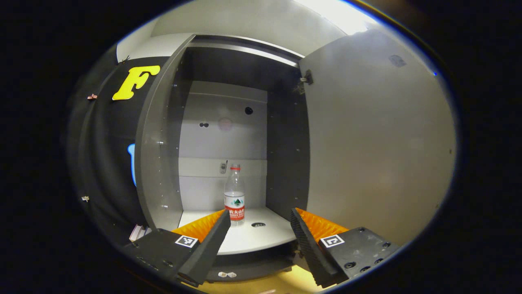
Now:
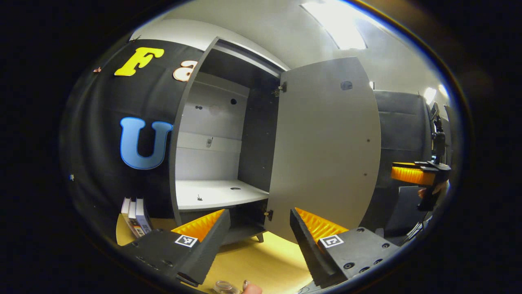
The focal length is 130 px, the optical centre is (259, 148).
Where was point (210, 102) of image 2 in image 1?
[218, 116]
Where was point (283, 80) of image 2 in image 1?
[304, 69]
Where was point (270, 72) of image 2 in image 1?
[284, 62]
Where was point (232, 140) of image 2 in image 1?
[254, 160]
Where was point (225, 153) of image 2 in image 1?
[247, 178]
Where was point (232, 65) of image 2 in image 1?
[229, 63]
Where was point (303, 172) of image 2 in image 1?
[355, 215]
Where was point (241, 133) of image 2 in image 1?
[265, 150]
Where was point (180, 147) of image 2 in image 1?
[187, 176]
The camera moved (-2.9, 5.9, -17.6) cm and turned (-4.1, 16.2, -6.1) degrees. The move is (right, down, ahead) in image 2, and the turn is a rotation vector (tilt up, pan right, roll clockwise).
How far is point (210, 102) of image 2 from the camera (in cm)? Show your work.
In image 1: (218, 116)
Lens distortion: too large to triangulate
Depth by eye ≈ 59.4 cm
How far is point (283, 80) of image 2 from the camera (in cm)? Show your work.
In image 1: (304, 69)
Lens distortion: too large to triangulate
Depth by eye ≈ 49.6 cm
